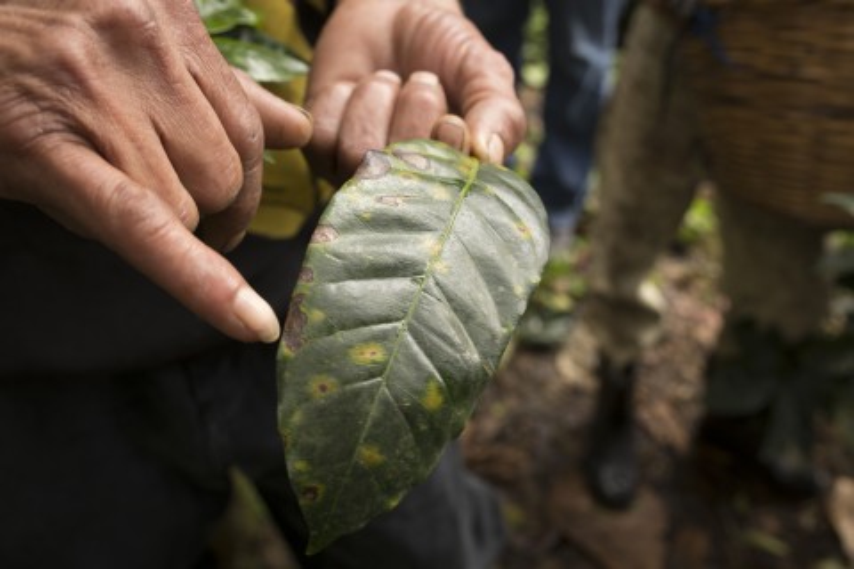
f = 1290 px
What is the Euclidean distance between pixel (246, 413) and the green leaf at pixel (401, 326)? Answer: About 23.0cm
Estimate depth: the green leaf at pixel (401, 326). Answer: About 45.5cm
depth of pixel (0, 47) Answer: About 45.6cm
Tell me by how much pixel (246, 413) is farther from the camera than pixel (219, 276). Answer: About 22.4cm
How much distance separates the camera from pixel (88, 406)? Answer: About 64.3cm
